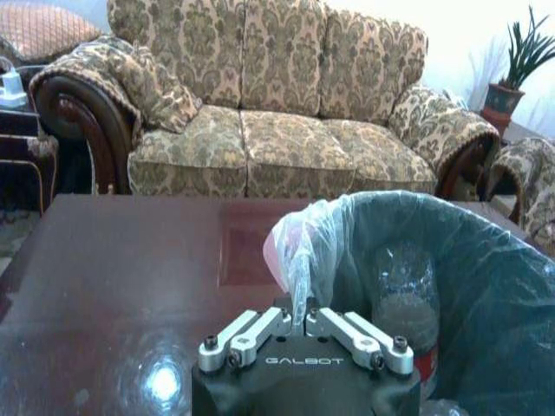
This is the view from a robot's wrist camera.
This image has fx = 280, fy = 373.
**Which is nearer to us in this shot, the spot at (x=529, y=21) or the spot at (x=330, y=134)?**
spot at (x=330, y=134)

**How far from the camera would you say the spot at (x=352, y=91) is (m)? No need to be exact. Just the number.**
1.9

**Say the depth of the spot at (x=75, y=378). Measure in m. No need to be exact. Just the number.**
0.5

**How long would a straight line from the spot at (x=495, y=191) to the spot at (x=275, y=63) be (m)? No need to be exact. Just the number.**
1.4

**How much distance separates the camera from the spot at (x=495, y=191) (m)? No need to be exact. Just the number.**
1.6

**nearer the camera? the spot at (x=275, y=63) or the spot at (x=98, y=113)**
spot at (x=98, y=113)

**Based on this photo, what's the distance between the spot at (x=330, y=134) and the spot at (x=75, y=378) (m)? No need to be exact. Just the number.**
1.5

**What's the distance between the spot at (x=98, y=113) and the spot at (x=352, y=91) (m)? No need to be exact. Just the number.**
1.5

